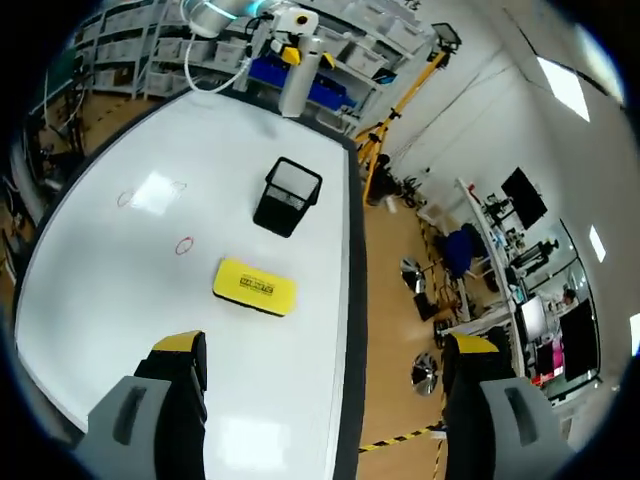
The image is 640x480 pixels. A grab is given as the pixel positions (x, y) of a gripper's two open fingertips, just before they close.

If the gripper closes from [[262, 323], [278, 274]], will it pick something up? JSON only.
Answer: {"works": true}

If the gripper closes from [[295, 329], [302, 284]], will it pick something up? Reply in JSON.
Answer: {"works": false, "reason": "slips"}

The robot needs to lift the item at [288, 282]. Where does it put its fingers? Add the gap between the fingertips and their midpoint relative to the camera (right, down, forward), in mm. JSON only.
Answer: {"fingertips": [[246, 263], [263, 321]], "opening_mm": 88, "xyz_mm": [-99, 65, 276]}

